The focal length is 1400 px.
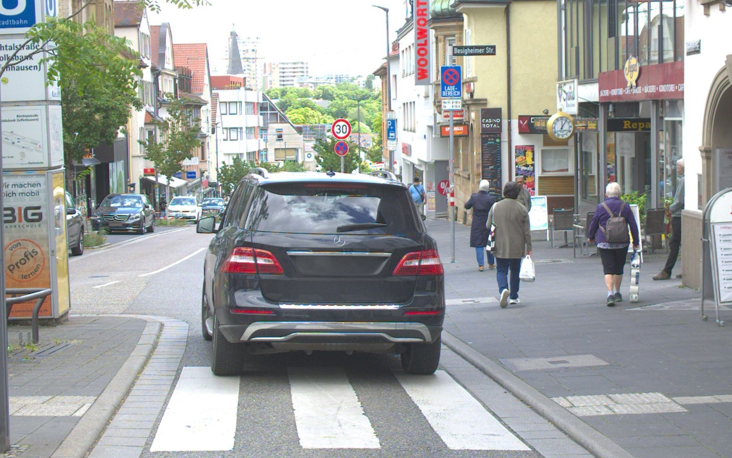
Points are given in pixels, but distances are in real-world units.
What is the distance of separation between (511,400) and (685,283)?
10317 millimetres

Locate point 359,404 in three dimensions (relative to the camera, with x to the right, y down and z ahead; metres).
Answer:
(-0.05, 1.29, 10.40)

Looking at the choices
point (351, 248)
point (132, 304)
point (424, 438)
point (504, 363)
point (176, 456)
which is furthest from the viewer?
point (132, 304)

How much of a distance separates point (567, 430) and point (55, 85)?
858cm

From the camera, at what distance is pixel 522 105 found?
45548mm

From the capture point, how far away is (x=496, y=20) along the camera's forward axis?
45336 mm

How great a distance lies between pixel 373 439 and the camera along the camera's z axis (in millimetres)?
9011

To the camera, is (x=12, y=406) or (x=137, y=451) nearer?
(x=137, y=451)

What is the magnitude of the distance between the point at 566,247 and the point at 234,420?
23080mm

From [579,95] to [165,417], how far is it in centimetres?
3021

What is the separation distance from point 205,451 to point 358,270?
2.73m

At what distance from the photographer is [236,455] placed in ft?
27.7

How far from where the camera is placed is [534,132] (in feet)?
149

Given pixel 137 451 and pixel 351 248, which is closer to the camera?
pixel 137 451

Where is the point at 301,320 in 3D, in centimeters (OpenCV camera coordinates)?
(-49, 69, 1074)

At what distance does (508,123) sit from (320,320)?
3502cm

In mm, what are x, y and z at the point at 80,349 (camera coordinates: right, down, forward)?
(-2783, 1165, 13670)

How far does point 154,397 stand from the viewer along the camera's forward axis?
10795 millimetres

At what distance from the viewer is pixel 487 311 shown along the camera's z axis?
703 inches

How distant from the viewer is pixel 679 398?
34.5 feet

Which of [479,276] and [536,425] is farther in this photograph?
[479,276]

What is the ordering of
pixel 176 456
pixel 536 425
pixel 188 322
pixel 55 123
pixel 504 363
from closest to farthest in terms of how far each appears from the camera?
pixel 176 456 < pixel 536 425 < pixel 504 363 < pixel 55 123 < pixel 188 322

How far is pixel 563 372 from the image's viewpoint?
12250 millimetres
